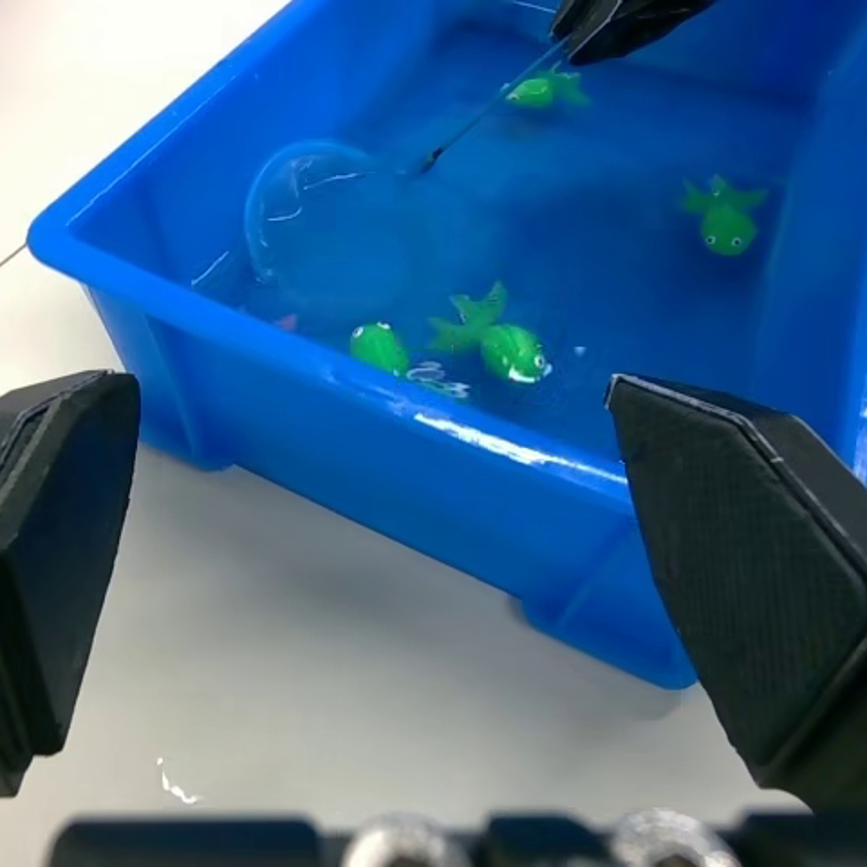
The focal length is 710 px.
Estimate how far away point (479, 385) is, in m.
0.223
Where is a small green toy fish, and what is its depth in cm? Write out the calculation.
Pixel: (727, 224)
Edge pixels: (683, 206), (755, 224)
Apparent size = √((755 − 683)² + (224 − 206)²) = 74 px
True size ≈ 2.5 cm
Distance from the camera = focal length × true size ÷ apparent size = 710 × 2.5 ÷ 74 = 24.0 cm
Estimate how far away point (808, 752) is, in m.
0.064
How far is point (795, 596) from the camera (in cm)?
6.3
